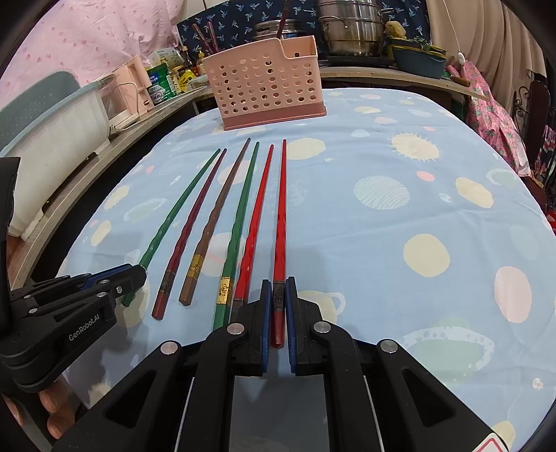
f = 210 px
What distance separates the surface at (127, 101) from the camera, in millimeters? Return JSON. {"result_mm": 520}
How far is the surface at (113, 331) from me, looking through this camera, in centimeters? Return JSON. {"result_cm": 12.7}
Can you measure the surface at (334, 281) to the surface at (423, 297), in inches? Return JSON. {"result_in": 2.3}
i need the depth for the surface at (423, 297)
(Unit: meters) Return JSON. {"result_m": 0.103}
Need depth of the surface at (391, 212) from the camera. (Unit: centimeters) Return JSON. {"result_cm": 15.1}
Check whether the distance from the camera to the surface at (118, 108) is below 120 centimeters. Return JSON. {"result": true}
